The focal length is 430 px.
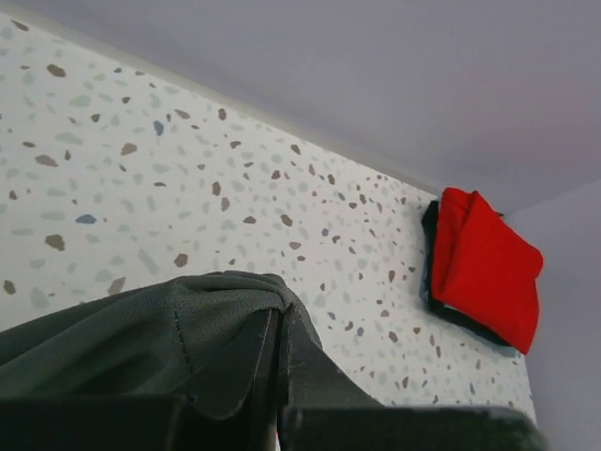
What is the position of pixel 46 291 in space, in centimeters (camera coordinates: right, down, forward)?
(-24.2, 6.3, 40.4)

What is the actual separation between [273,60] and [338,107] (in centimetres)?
13.9

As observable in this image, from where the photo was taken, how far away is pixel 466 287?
2.240 ft

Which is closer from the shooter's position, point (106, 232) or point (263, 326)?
point (263, 326)

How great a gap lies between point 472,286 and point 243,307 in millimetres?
629

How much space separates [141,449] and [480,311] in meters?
0.732

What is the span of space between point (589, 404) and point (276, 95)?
2.718 feet

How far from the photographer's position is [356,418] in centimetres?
3.2

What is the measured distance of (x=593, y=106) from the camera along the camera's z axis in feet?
2.240

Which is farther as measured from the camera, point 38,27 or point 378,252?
point 378,252

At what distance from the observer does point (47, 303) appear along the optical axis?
40.2 centimetres

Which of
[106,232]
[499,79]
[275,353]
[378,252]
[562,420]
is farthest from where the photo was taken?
[562,420]

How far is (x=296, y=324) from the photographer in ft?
0.380

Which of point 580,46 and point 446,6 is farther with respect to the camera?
point 580,46

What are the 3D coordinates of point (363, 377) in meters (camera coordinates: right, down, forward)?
(0.091, 0.217, 0.602)

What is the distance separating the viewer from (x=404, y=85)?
63.5cm

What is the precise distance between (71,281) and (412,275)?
0.534m

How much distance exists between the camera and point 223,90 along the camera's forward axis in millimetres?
623

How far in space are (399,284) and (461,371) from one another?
199 mm

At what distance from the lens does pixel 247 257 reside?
0.553 meters

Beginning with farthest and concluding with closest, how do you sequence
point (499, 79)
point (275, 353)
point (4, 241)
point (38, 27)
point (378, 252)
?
point (378, 252) → point (499, 79) → point (38, 27) → point (4, 241) → point (275, 353)

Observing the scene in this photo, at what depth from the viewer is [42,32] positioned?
1.613 feet

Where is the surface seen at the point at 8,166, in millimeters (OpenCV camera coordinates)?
(-289, -58, 422)
